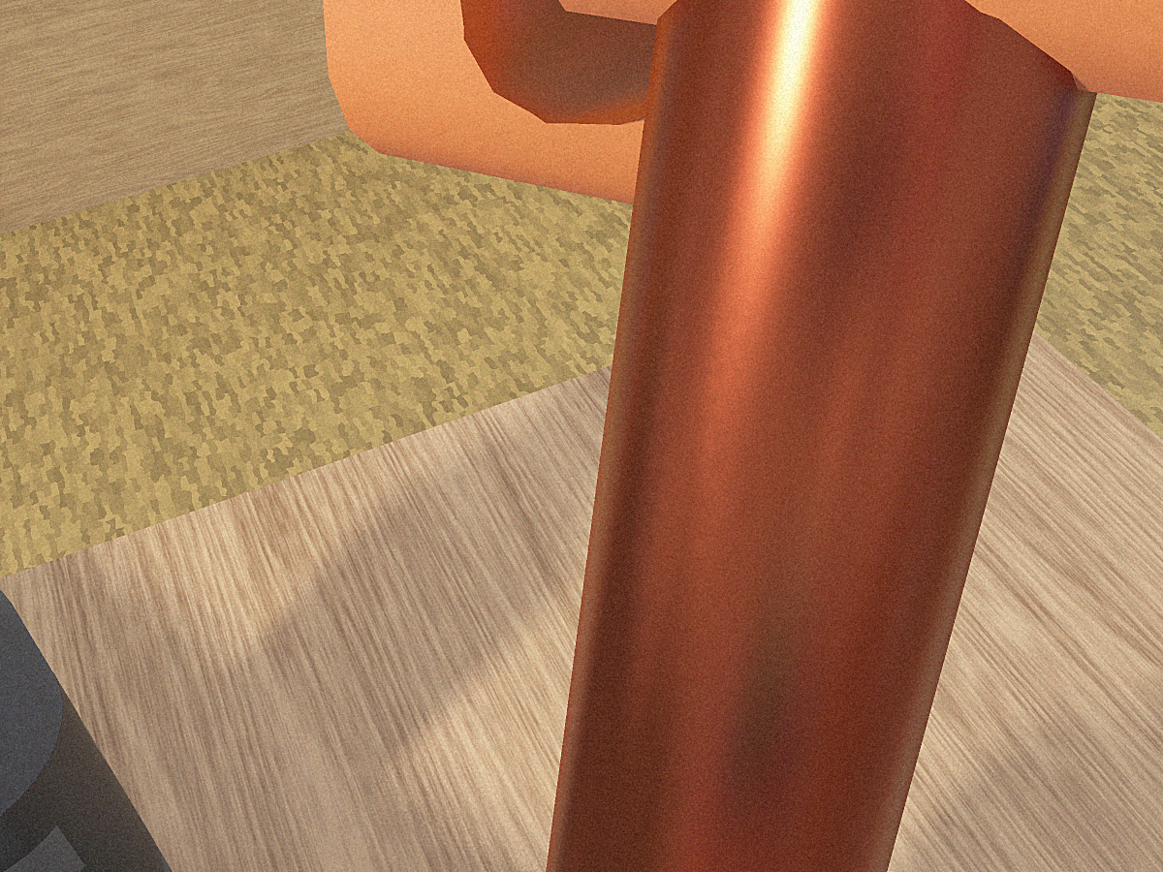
> From where this photo was taken, how far away is the spot at pixel x=872, y=545? In centimetres, please.
Approx. 18.3 cm.
> What's the depth to the spot at pixel x=29, y=863? In centimetres, please.
Approx. 37.5 cm.
> Depth of the spot at pixel x=797, y=644 from the viewer? In centimetres, please.
Approx. 19.0 cm.
> Check whether the spot at pixel x=1014, y=171 lies at a greater depth than the spot at pixel x=299, y=398. Write 1 for yes and 0 for no.
0
> If I drew a straight line from the spot at pixel x=361, y=297 to the spot at pixel x=872, y=545, how long would it be? In centimetres, please.
Approx. 217.0 cm.
> I'd like the distance from the camera to the spot at pixel x=361, y=297. In centimetres, please.
Approx. 228.9 cm.
> Calculate the distance from the spot at pixel x=77, y=635 to the spot at pixel x=29, y=863. In centimetres, please.
Approx. 22.9 cm.
